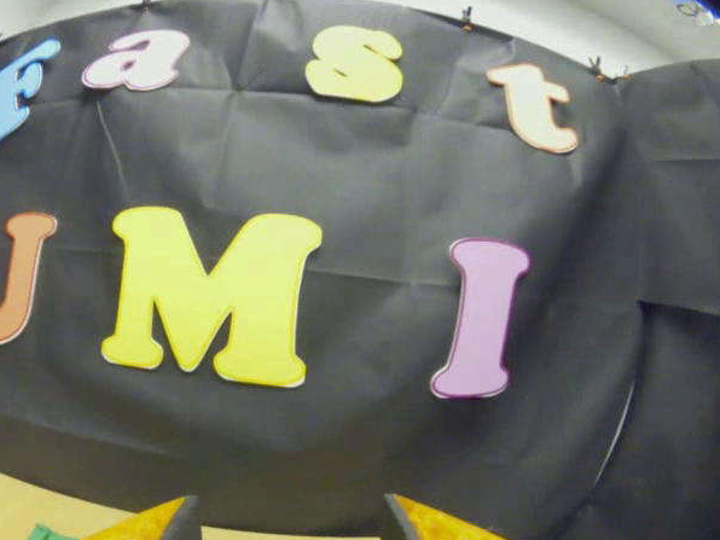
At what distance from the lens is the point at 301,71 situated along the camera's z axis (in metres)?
0.67

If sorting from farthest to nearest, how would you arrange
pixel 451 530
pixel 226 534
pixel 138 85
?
pixel 138 85
pixel 226 534
pixel 451 530

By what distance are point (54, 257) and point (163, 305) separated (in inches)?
9.74

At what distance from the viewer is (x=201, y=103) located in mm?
625

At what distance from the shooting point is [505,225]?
2.257 ft

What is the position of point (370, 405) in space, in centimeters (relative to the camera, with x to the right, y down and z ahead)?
(2.2, 25.0, 60.2)

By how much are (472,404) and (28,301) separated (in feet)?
2.77

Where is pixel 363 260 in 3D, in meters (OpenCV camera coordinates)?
(0.006, -0.018, 0.635)

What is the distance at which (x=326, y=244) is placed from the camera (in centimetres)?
62.8

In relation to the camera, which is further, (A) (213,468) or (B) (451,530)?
(A) (213,468)

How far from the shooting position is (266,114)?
645 millimetres

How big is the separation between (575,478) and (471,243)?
2.139 feet

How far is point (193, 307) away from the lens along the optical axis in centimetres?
57.3

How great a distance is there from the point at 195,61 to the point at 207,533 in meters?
1.06

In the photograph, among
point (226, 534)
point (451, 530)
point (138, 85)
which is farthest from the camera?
point (138, 85)

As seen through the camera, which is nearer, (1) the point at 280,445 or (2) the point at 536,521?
(1) the point at 280,445

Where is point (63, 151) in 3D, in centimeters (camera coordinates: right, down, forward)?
(-55.2, -30.3, 56.1)

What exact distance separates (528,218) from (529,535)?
809 millimetres

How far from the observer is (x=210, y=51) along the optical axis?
2.104 ft

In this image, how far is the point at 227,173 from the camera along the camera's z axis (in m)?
0.62

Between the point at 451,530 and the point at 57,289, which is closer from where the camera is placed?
the point at 451,530

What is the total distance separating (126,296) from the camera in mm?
554

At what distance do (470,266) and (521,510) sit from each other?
61.3cm
